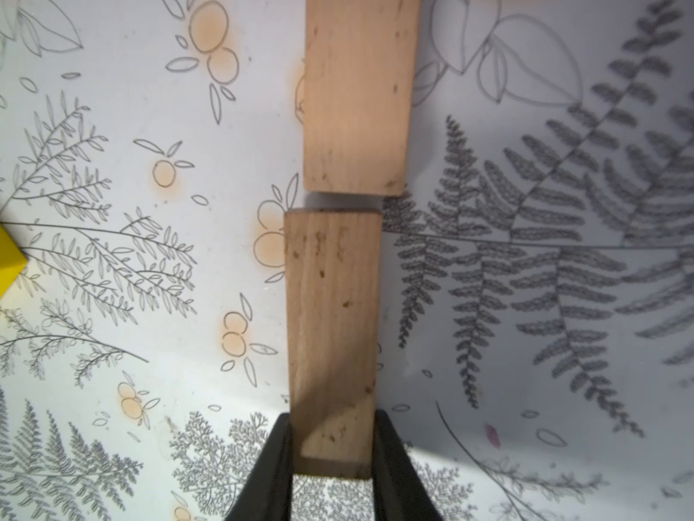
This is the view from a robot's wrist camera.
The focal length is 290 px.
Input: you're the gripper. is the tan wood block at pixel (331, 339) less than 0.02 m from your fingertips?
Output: no
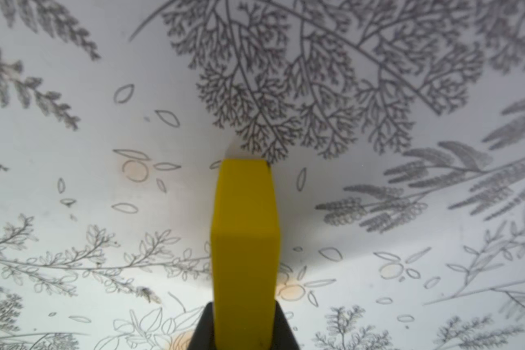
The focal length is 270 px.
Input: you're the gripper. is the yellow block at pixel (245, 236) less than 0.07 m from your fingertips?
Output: yes
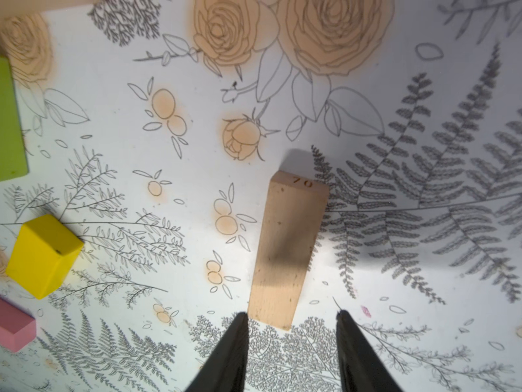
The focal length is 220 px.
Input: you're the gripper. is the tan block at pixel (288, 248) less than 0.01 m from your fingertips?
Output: no
